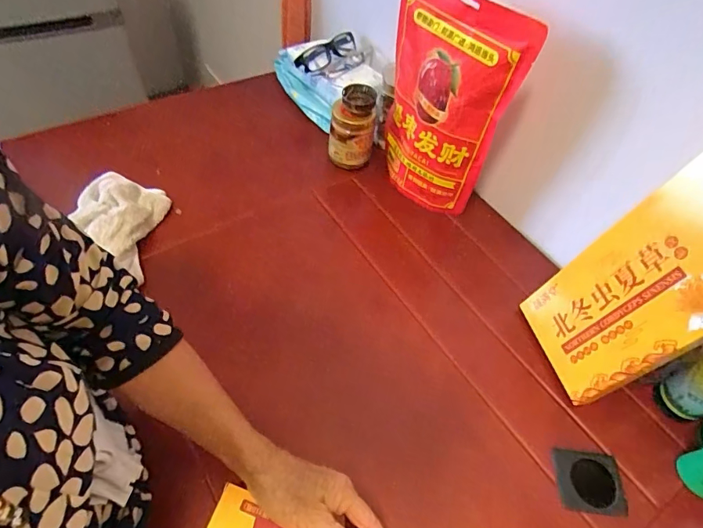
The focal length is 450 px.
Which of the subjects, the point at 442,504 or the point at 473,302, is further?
the point at 473,302

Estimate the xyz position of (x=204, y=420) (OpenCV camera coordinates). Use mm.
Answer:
(-119, 126, 362)

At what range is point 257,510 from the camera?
377mm

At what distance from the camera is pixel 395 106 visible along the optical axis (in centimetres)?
63.6

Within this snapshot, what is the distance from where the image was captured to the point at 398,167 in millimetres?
665

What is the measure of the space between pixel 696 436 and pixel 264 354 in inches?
19.10

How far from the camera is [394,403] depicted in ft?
1.61

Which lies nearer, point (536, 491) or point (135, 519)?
point (135, 519)

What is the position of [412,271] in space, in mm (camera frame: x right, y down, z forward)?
(83, 10, 606)

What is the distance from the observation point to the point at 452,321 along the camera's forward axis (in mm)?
561

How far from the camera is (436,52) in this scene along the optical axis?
1.774 ft

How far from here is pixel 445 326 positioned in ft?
1.82

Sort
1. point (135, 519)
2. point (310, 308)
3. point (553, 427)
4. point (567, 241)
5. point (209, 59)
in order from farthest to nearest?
point (209, 59) → point (567, 241) → point (310, 308) → point (553, 427) → point (135, 519)

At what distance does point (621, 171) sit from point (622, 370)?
0.832 feet

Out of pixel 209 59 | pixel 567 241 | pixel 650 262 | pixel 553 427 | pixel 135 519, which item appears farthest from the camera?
pixel 209 59

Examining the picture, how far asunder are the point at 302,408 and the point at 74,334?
0.787ft

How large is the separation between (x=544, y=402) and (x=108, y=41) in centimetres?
116.3

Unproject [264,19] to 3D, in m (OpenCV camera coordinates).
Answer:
(-0.246, -0.697, 1.275)

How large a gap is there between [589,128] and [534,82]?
3.41 inches

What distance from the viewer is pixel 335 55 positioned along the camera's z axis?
77.3cm

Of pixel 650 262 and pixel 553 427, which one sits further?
pixel 553 427

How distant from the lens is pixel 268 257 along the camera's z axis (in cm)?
59.5

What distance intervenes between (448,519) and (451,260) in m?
0.32
